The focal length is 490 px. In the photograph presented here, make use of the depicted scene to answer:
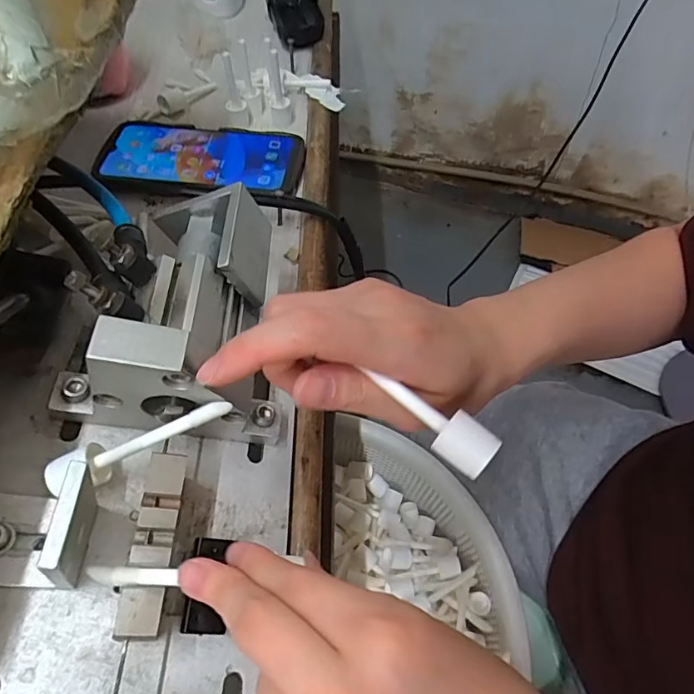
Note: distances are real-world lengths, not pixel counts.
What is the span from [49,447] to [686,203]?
154.0 centimetres

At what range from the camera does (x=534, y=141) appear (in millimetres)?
1312

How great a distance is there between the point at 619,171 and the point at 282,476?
1.380m

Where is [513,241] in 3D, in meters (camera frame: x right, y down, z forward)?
(0.454, -0.286, 1.334)

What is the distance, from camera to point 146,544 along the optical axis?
7.70 inches

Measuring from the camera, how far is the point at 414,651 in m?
0.129

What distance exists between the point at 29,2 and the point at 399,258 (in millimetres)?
1272

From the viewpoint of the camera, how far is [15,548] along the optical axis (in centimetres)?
20.1

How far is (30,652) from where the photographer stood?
0.191 metres

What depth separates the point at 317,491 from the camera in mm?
270

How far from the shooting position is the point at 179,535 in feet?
0.754

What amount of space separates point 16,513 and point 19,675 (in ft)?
0.197

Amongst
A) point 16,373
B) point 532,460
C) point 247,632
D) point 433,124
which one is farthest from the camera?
point 433,124

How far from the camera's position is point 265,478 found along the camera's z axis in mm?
258

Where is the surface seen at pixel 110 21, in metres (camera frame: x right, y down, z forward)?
(-0.129, -0.177, 0.266)

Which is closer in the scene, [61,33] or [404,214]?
[61,33]

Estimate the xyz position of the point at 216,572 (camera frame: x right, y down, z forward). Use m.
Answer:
(-0.049, 0.085, 0.186)

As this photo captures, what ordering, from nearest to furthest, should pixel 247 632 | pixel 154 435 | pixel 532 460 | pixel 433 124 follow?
pixel 247 632
pixel 154 435
pixel 532 460
pixel 433 124

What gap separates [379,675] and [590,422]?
35.0cm

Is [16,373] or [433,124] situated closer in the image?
[16,373]

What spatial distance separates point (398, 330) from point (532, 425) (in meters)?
0.275

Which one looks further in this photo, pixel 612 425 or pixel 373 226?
pixel 373 226

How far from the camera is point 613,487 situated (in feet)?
1.200
